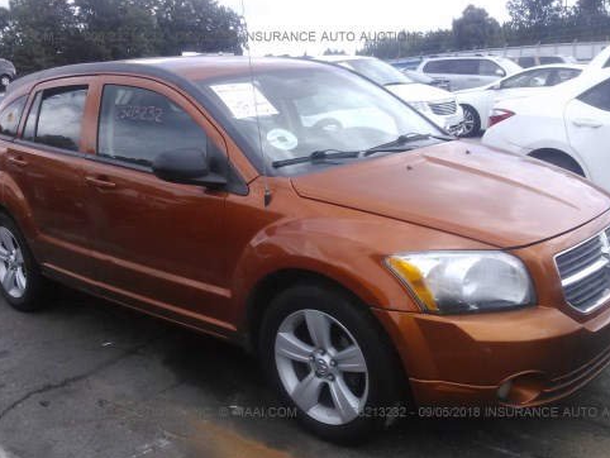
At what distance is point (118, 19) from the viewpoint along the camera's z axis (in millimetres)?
51131

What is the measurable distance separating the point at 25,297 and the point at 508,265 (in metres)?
3.69

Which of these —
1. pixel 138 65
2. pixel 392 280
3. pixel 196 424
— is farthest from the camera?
pixel 138 65

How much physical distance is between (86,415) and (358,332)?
164 centimetres

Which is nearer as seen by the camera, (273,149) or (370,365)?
(370,365)

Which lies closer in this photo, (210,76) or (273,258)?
(273,258)

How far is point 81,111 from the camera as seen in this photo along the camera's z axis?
421 cm

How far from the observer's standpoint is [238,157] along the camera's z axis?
10.8 feet

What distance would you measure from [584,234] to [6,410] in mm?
3056

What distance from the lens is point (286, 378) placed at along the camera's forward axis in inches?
126

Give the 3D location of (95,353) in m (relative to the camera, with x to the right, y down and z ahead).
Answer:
(-1.33, 0.80, 4.26)

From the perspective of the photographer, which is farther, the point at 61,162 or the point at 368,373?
the point at 61,162

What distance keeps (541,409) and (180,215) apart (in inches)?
81.0

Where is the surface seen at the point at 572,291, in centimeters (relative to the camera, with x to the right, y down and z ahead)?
(111, 26, 274)

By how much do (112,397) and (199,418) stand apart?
58 centimetres

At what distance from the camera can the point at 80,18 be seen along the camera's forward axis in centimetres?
5419

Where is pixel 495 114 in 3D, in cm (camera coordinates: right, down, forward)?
(196, -117, 690)

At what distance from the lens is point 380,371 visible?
2.75 m

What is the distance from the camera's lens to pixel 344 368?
2922mm

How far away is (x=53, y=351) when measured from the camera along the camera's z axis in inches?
171

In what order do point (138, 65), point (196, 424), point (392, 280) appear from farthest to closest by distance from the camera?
point (138, 65)
point (196, 424)
point (392, 280)

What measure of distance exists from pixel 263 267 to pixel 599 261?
1.50 meters

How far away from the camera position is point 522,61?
26075 mm
